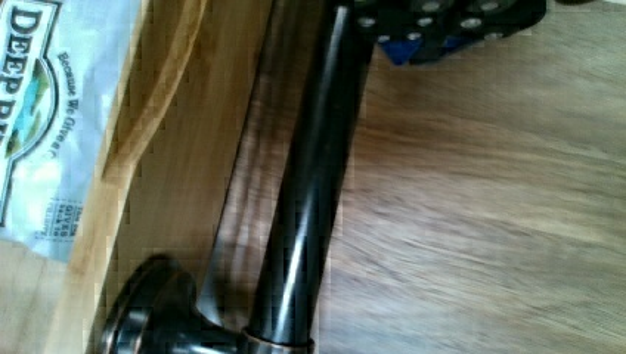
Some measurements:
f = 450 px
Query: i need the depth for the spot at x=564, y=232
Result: 0.211 m
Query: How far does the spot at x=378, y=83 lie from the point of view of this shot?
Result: 0.229 m
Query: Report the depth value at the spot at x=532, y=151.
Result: 0.217 m
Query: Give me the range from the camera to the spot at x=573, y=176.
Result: 0.214 m
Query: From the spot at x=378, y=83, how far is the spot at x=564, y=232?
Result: 0.112 m
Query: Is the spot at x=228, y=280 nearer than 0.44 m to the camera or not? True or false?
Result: True
